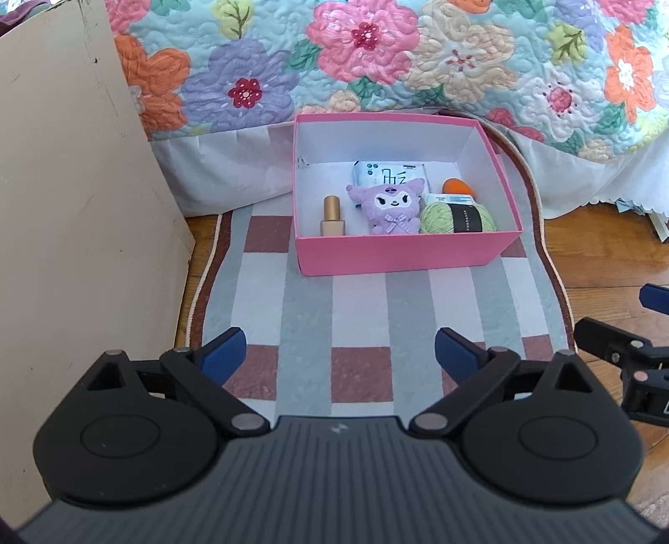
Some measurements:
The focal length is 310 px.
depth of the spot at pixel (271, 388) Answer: Roughly 0.341 meters.
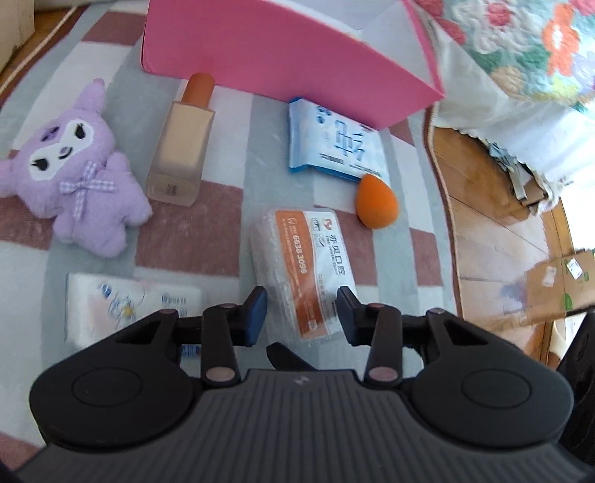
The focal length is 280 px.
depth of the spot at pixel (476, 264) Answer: Roughly 0.397 meters.
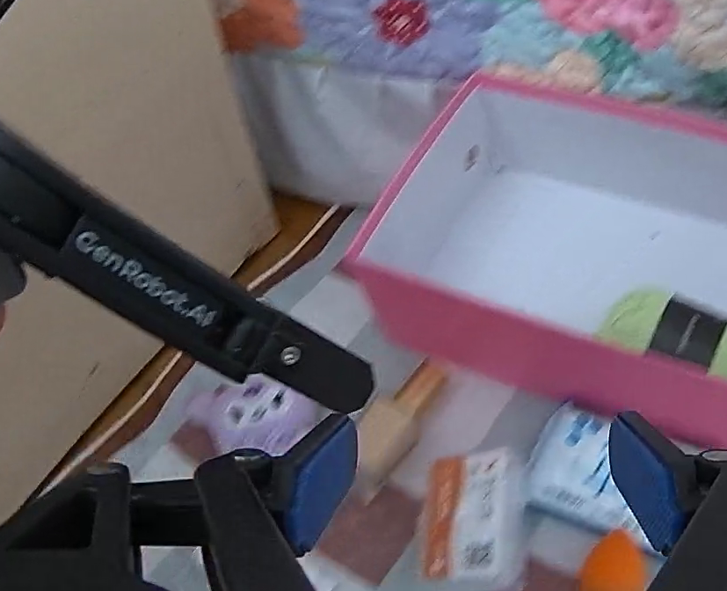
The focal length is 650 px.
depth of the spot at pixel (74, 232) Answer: Roughly 0.130 meters.
